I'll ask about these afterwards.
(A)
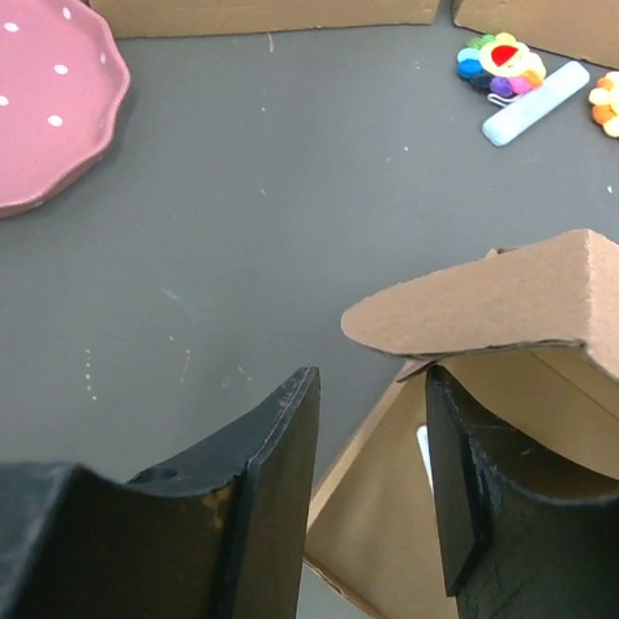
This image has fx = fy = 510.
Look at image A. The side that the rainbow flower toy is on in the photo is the right.
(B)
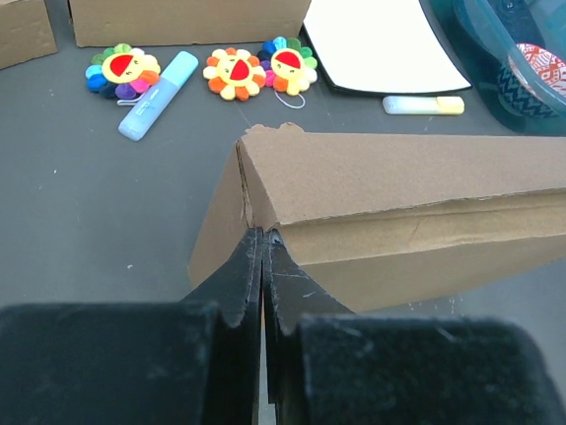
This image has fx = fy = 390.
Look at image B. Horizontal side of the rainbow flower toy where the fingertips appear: right
